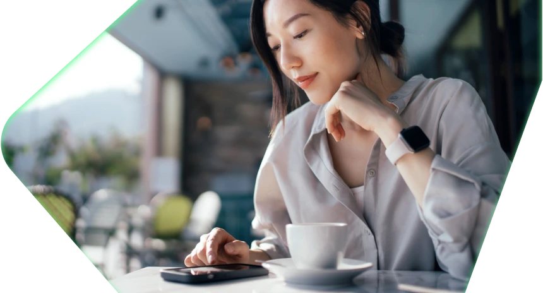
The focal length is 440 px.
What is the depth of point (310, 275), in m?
0.454
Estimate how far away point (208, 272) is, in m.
0.513
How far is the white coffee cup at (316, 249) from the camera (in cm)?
45.8
